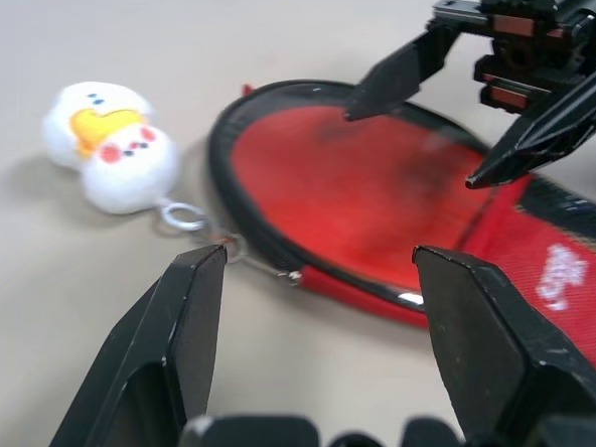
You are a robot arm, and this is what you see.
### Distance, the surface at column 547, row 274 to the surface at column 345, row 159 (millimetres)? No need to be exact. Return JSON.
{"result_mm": 111}

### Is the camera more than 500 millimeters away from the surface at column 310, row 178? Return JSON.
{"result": false}

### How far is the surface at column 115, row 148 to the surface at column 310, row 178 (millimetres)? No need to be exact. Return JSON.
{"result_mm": 93}

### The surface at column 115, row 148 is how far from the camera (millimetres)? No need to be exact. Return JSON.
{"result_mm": 180}

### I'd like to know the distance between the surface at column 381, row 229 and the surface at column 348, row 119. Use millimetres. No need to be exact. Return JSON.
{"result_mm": 57}

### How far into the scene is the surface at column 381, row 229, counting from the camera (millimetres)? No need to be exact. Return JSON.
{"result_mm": 185}

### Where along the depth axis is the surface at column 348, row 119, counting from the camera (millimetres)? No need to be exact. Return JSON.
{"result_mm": 197}

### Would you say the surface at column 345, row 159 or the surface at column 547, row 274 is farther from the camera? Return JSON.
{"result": "surface at column 345, row 159"}

